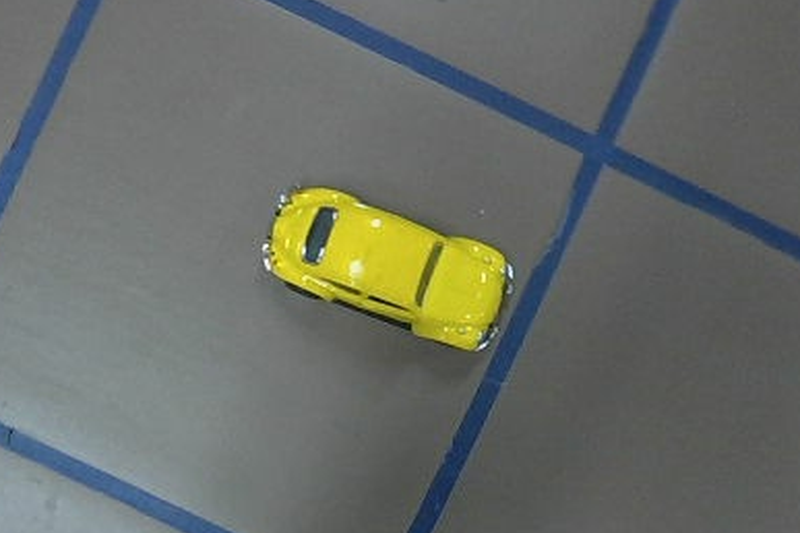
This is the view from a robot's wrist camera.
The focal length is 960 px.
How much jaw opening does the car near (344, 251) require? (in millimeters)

About 45mm.

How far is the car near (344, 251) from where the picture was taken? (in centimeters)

About 41.0cm.

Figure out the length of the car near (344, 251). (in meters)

About 0.109m.

